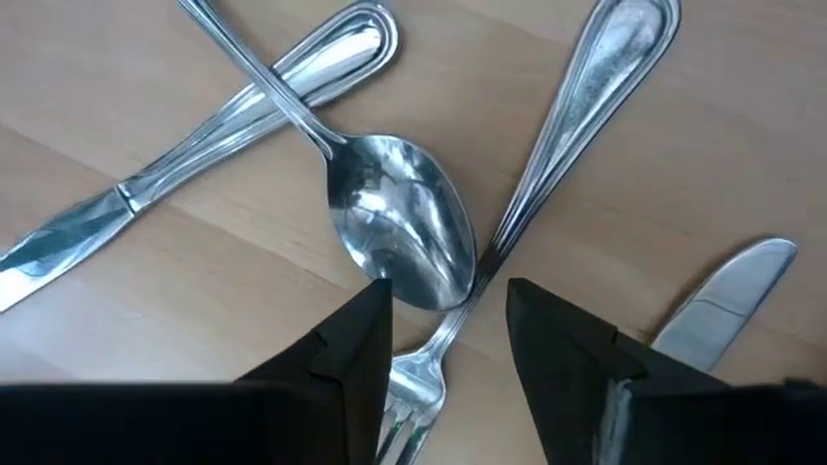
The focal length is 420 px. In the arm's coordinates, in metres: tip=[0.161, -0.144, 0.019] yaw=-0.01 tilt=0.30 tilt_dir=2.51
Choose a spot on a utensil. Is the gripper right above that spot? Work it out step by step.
Utensil: at (629, 30)
Where the gripper would land: (460, 289)
Gap right in the image ≈ 0.041 m
Gap up in the image ≈ 0.069 m
Image right, in the arm's axes = (cos(yaw), sin(yaw)) = (cos(-0.01), sin(-0.01)) = (1.000, -0.010)
Image up, in the arm's axes = (-sin(yaw), cos(yaw)) = (0.010, 1.000)
Move = gap right × image right + gap up × image up = 0.041 × (1.000, -0.010) + 0.069 × (0.010, 1.000) = (0.042, 0.069) m
New position = tip + move = (0.161, -0.144) + (0.042, 0.069) = (0.203, -0.075) m
Distance to move = √(0.042² + 0.069²) = 0.081 m
Lined up (within 0.02 m)? 0.081 ≥ 0.02, so no
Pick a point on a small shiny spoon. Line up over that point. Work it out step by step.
Small shiny spoon: at (397, 211)
Where the gripper would land: (460, 289)
Gap right in the image ≈ -0.018 m
Gap up in the image ≈ 0.022 m
Image right, in the arm's axes = (cos(yaw), sin(yaw)) = (cos(-0.01), sin(-0.01)) = (1.000, -0.010)
Image up, in the arm's axes = (-sin(yaw), cos(yaw)) = (0.010, 1.000)
Move = gap right × image right + gap up × image up = -0.018 × (1.000, -0.010) + 0.022 × (0.010, 1.000) = (-0.018, 0.022) m
New position = tip + move = (0.161, -0.144) + (-0.018, 0.022) = (0.143, -0.122) m
Distance to move = √((-0.018)² + 0.022²) = 0.028 m
Lined up to begin with (within 0.02 m)? 0.028 ≥ 0.02, so no
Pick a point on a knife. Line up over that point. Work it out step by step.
Knife: at (704, 324)
Where the gripper would land: (460, 289)
Gap right in the image ≈ 0.068 m
Gap up in the image ≈ -0.009 m
Image right, in the arm's axes = (cos(yaw), sin(yaw)) = (cos(-0.01), sin(-0.01)) = (1.000, -0.010)
Image up, in the arm's axes = (-sin(yaw), cos(yaw)) = (0.010, 1.000)
Move = gap right × image right + gap up × image up = 0.068 × (1.000, -0.010) + (-0.009) × (0.010, 1.000) = (0.068, -0.010) m
New position = tip + move = (0.161, -0.144) + (0.068, -0.010) = (0.229, -0.154) m
Distance to move = √(0.068² + (-0.010)²) = 0.069 m
Lined up to begin with (within 0.02 m)? 0.069 ≥ 0.02, so no
